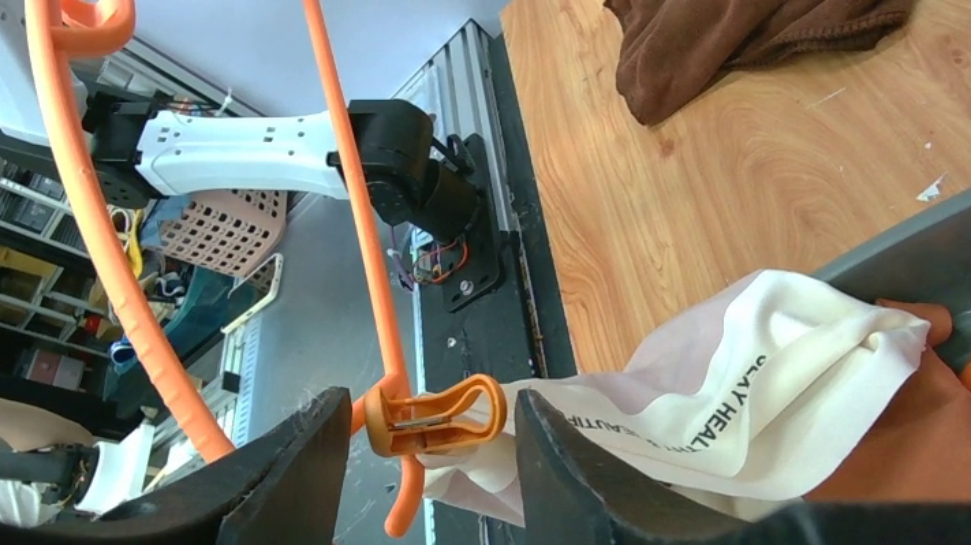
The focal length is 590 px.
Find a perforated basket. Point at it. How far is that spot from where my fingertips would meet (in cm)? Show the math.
Where the fingertips would meet: at (432, 401), depth ≈ 14.9 cm
Perforated basket: at (221, 238), depth ≈ 89.6 cm
Forward = object depth - fingertip depth = 89.6 - 14.9 = 74.7 cm
Right of the fingertips ≈ -35.2 cm
Down from the fingertips ≈ -15.1 cm
Distance = sqrt(forward^2 + right^2 + down^2) = sqrt(74.7^2 + (-35.2)^2 + (-15.1)^2) = 83.9 cm
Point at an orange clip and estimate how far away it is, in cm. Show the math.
Location: (411, 424)
Edge pixels: (365, 423), (506, 407)
Apparent size = sqrt((506 - 365)^2 + (423 - 407)^2) = 142 px
Physical size ≈ 3.8 cm
Depth = focal length * physical size / apparent size = 590 * 3.8 / 142 = 15.8 cm
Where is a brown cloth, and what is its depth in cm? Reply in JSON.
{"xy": [693, 40], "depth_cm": 41.1}
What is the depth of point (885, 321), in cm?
24.2
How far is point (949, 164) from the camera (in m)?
0.30
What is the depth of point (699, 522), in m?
0.07
